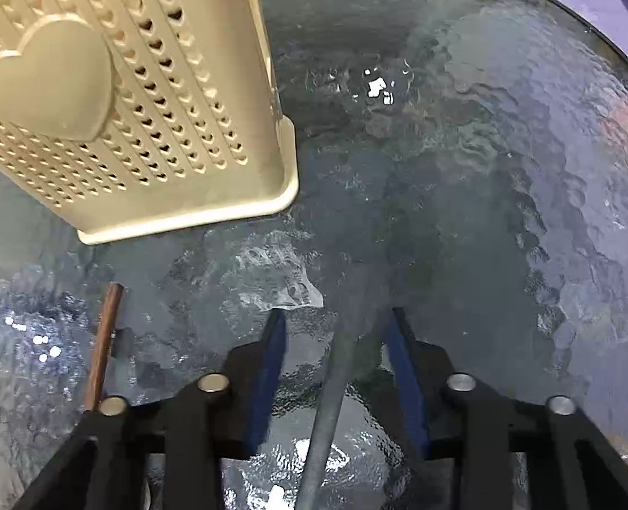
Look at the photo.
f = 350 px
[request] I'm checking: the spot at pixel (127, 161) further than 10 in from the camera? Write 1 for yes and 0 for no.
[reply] 0
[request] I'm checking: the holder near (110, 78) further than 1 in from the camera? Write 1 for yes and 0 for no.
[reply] 1
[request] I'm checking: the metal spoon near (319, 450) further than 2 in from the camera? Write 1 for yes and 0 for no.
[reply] 1
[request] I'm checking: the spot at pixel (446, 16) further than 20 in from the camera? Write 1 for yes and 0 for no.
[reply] 0
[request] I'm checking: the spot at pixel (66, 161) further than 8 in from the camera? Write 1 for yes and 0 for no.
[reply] 0
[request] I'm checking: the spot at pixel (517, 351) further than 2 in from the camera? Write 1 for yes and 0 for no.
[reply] 1
